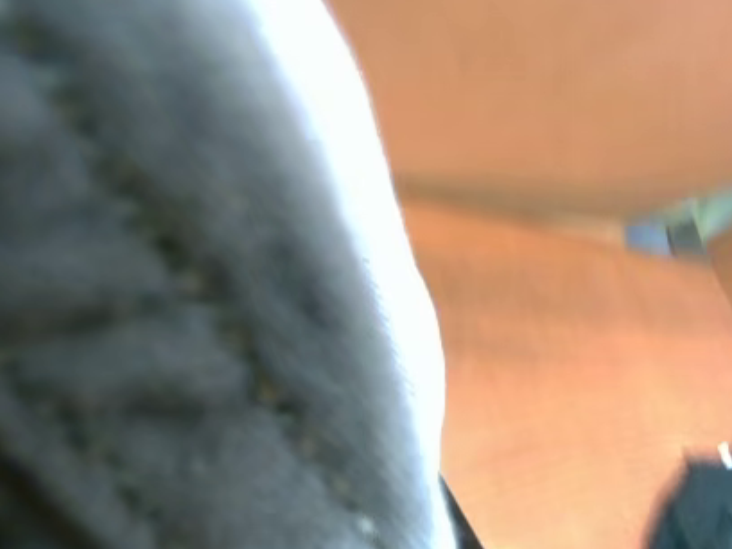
1. Depth reading at point (426, 176), in centimeters?
Around 58.9 cm.
2. Which one is more distant from the lens: point (592, 356) or point (623, 526)?
Looks like point (592, 356).
3. How far from the camera would you say point (542, 173) is, in centimeters?
Depth: 62.6 cm.
4. Estimate the distance between the camera and point (444, 275). (Unit: centimeters)
Around 58.7 cm.
5. Depth reading at point (411, 235), in centimeters?
Somewhere near 58.7 cm.
6. If I drew a straight line from point (411, 235) to point (592, 356), how long would it be, in centimeters?
~26.2 cm
7. From point (444, 275), how far is point (542, 173), in centimeters?
Just about 16.2 cm.
8. Under 24 cm from the camera, point (731, 87)?
nope
